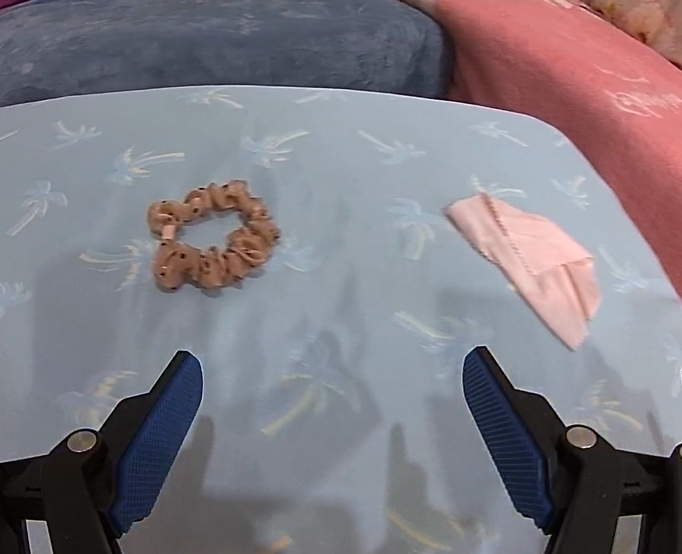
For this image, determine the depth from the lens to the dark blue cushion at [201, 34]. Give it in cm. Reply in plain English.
It's roughly 42.3 cm from the lens.
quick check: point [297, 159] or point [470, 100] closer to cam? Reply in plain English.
The nearer one is point [297, 159].
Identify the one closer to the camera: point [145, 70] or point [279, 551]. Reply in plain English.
Pretty sure it's point [279, 551].
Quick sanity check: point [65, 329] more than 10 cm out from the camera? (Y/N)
Y
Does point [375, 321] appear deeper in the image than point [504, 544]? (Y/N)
Y
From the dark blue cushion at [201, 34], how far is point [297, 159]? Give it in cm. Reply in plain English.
Straight line: 28.7 cm.
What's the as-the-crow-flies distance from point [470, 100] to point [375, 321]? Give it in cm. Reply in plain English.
Close to 52.3 cm.
